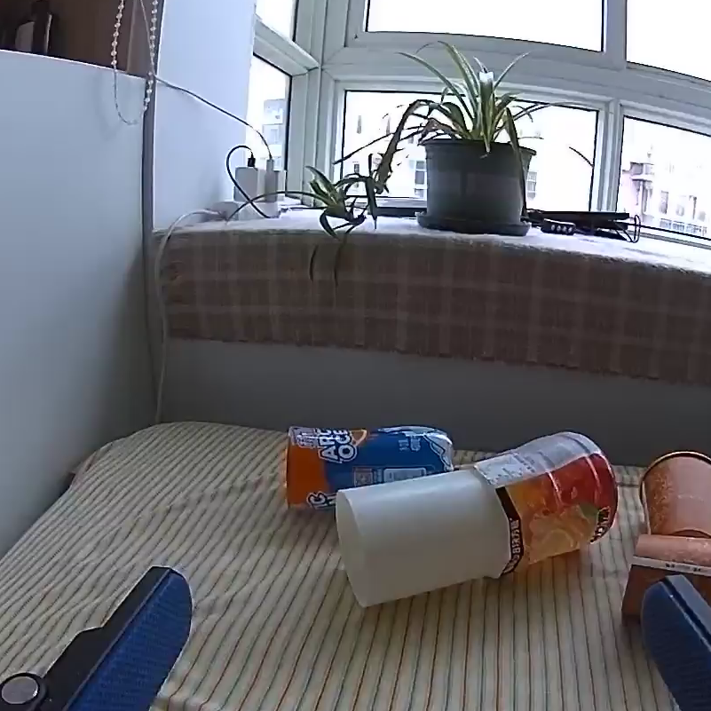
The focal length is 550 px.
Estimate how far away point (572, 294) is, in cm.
55.6
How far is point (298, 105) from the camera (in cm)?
111.0
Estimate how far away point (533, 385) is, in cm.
59.7
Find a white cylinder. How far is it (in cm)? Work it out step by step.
Location: (421, 534)
Edge pixels: (413, 479), (434, 588)
Span in pixels = √((434 − 413)² + (588 − 479)²) = 111 px
Real span ≈ 6.6 cm
Depth = focal length × real span ÷ span in pixels = 550 × 6.6 ÷ 111 = 32.7 cm
